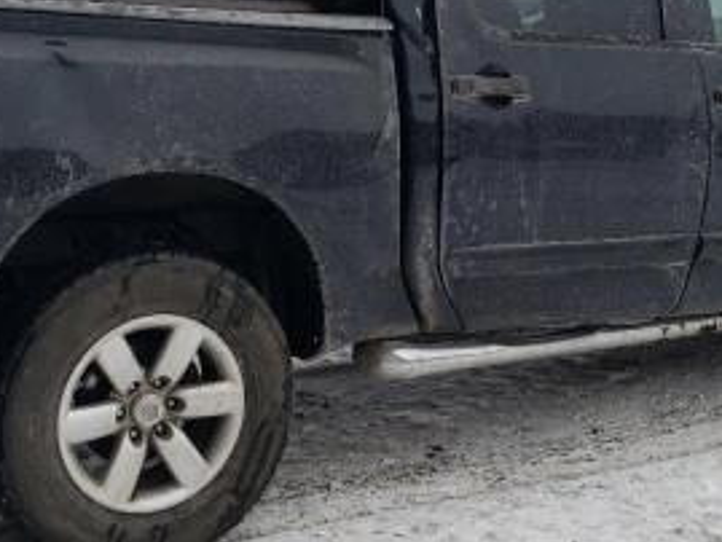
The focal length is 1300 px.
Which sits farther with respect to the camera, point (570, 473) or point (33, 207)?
point (570, 473)

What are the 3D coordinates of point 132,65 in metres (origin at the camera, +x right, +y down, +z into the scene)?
(-0.54, -0.48, 3.02)

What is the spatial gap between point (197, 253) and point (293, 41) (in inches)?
23.5

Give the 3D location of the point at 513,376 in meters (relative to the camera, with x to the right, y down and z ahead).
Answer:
(0.59, 0.41, 5.11)

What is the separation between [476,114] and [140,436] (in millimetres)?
1246

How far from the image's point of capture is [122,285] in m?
3.07

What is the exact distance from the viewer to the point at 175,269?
314cm

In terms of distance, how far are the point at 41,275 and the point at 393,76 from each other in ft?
3.45

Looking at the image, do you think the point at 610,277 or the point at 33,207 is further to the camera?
the point at 610,277

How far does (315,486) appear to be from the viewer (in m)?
3.90

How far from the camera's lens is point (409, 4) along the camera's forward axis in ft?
11.4

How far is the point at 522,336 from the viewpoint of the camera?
3.87 m

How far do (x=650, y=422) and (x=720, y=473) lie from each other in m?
0.56

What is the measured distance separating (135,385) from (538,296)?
49.6 inches

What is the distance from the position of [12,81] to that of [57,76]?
0.35ft

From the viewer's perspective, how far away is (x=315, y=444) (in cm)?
430

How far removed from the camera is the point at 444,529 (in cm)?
354

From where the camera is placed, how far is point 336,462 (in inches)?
162

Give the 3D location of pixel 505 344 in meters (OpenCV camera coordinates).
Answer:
(0.43, 0.22, 3.90)

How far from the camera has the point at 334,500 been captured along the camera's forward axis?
3.78 meters
